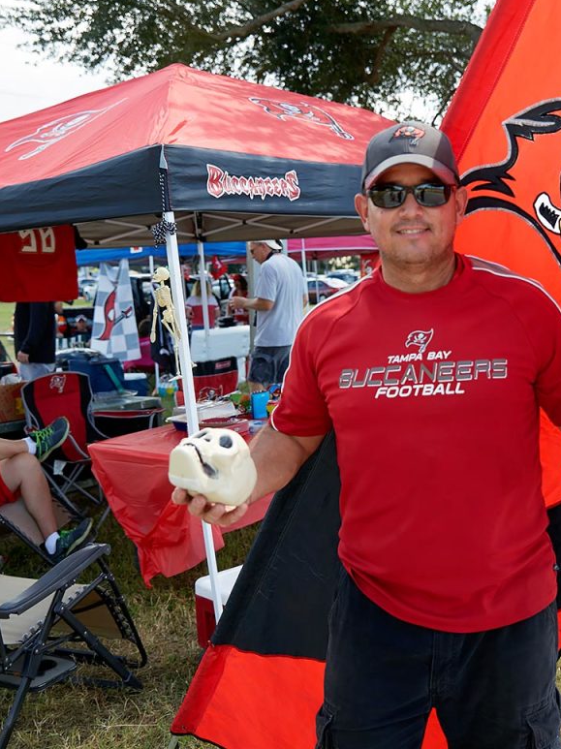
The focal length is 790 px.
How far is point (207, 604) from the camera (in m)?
3.533
